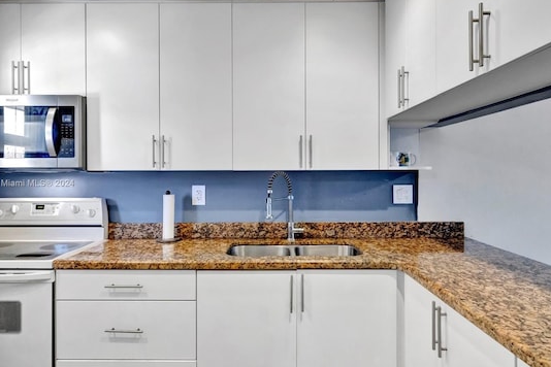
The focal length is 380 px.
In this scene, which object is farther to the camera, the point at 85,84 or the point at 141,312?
the point at 85,84

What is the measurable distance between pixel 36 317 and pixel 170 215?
81 cm

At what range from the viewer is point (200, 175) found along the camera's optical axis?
7.91 ft

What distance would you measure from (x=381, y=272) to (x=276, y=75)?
48.0 inches

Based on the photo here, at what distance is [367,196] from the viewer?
2.42 metres

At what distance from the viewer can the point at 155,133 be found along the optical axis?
2168mm

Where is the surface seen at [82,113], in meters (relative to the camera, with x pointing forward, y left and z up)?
(2.12, 1.10, 0.40)

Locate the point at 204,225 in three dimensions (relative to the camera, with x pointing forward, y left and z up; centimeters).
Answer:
(238, 45, -27)

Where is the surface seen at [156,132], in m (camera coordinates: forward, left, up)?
(2.17, 0.69, 0.30)

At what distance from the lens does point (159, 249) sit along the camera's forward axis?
204cm

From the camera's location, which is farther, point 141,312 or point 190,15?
point 190,15

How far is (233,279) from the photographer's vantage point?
1776 mm

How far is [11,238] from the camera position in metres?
2.25

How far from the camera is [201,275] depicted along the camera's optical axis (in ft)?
5.83

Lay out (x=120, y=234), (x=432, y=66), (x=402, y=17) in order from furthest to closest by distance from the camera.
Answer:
(x=120, y=234), (x=402, y=17), (x=432, y=66)

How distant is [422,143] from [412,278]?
105 cm

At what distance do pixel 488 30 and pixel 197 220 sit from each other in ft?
6.06

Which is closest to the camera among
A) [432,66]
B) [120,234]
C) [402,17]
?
[432,66]

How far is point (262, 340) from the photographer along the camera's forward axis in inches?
69.9

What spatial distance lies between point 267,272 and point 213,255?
31 cm

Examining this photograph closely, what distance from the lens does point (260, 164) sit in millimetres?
2169

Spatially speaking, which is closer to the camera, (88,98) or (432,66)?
(432,66)

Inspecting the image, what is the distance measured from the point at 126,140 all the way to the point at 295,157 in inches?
38.8
